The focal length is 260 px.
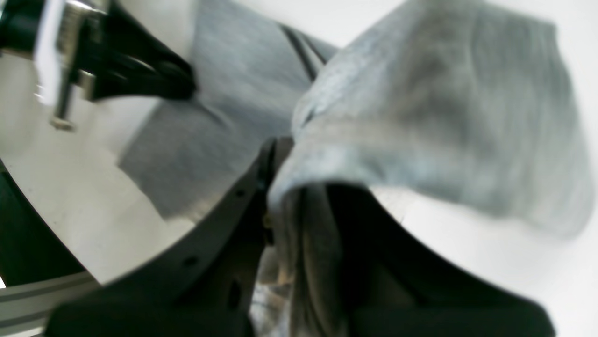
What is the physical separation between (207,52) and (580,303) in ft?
1.367

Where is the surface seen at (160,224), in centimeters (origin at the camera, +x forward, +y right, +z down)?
(26.6, -14.5, 5.8)

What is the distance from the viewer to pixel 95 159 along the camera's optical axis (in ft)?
0.952

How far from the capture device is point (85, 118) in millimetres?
298

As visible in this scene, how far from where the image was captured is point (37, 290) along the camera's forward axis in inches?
10.93

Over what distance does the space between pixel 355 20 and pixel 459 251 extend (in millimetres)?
243

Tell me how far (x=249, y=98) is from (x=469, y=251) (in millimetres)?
242

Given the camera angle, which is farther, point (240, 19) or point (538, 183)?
point (240, 19)

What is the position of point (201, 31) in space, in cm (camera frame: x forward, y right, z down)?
(28.7, -11.0, -15.5)

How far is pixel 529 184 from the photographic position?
202 millimetres

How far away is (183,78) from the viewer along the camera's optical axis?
256 millimetres

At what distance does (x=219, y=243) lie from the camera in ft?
0.206

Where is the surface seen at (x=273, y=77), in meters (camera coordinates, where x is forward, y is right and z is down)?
(0.245, -0.025, -0.087)

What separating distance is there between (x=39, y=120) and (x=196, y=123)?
0.223 m

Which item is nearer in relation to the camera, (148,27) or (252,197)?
(252,197)

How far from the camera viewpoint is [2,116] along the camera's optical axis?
318 millimetres

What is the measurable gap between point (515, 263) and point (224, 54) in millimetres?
337

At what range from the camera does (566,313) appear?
0.208 metres

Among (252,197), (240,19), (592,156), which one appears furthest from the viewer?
(240,19)

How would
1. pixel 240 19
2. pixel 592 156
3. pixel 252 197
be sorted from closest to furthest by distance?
pixel 252 197 < pixel 592 156 < pixel 240 19

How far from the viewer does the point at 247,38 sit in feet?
0.893

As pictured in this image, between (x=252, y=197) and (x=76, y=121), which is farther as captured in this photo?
(x=76, y=121)

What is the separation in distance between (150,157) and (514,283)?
1.192ft
